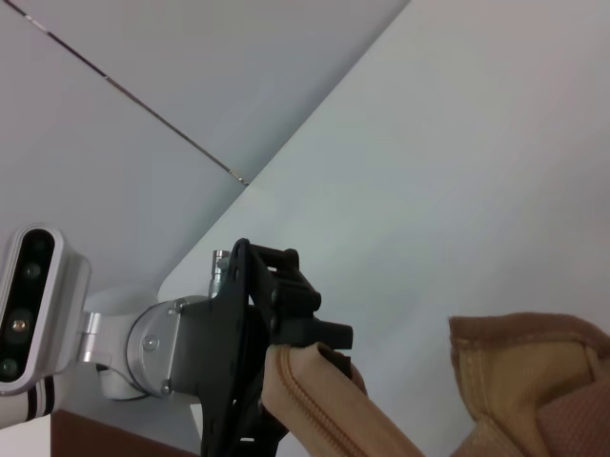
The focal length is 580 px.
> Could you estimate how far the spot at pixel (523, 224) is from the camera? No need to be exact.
about 451 millimeters
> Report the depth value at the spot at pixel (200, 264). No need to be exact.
about 728 millimeters
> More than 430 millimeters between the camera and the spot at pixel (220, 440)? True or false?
false
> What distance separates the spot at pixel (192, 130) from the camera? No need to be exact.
about 706 millimeters
